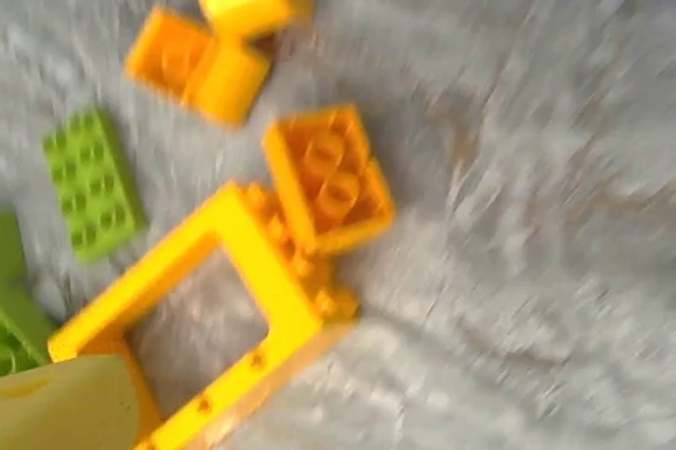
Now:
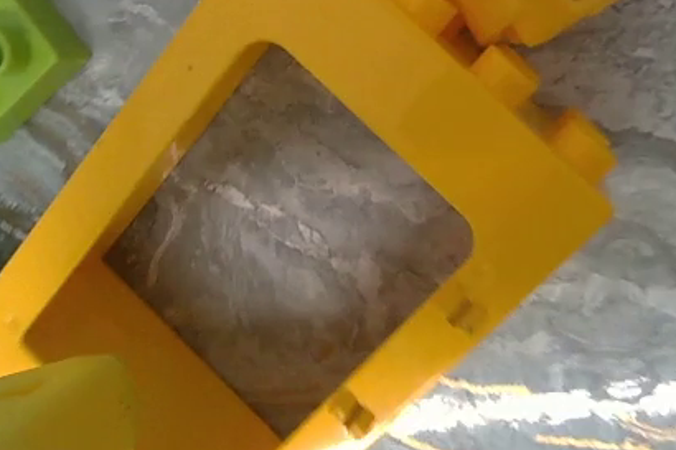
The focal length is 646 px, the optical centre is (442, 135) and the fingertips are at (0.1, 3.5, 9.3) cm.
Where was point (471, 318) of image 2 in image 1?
[259, 364]
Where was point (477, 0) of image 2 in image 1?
[295, 234]
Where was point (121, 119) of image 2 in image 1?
[150, 256]
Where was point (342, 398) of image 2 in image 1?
[198, 397]
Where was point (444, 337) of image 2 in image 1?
[247, 374]
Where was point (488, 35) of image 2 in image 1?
[299, 248]
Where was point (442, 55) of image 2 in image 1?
[273, 252]
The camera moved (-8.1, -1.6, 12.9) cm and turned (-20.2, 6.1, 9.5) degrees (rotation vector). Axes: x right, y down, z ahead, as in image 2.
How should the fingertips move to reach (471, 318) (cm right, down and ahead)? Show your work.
In image 1: (259, 364)
Lens distortion: small
Without the rotation = (259, 364) rotated by (20.2, -6.1, -9.5) degrees = (218, 163)
Shift in x = 218 − 471 = -253 px
Pixels from centre = 218 − 442 = -224 px
Depth = (focal length × move right − pixels from centre × move ahead) ÷ shift = (646 × (-8.1) − (-224) × 12.9) ÷ (-253) = (-5232.6 − (-2889.6)) ÷ (-253) = -2343 ÷ (-253) = 9.3 cm
Right of the camera = (x − centre x) × depth ÷ focal length = (471 − 442) × 9.3 ÷ 646 = 0.4 cm
Down from the camera = (y − centre y) × depth ÷ focal length = (318 − 135) × 9.3 ÷ 646 = 2.6 cm
Offset = (right, down, depth) − fingertips = (0.4, 2.6, 9.3) − (0.1, 3.5, 9.3) = (0.3, -0.9, 0.0) cm
Between the fingers? yes
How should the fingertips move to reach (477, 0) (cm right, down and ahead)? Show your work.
In image 1: (295, 234)
Lens distortion: small
Without the rotation = (295, 234) rotated by (20.2, -6.1, -9.5) degrees = (220, 34)
Shift in x = 220 − 477 = -257 px
Pixels from centre = 220 − 442 = -222 px
Depth = (focal length × move right − pixels from centre × move ahead) ÷ shift = (646 × (-8.1) − (-222) × 12.9) ÷ (-257) = (-5232.6 − (-2863.8)) ÷ (-257) = -2368.8 ÷ (-257) = 9.2 cm
Right of the camera = (x − centre x) × depth ÷ focal length = (477 − 442) × 9.2 ÷ 646 = 0.5 cm
Down from the camera = (y − centre y) × depth ÷ focal length = (0 − 135) × 9.2 ÷ 646 = -1.9 cm
Offset = (right, down, depth) − fingertips = (0.5, -1.9, 9.2) − (0.1, 3.5, 9.3) = (0.4, -5.4, -0.1) cm
Between the fingers? no
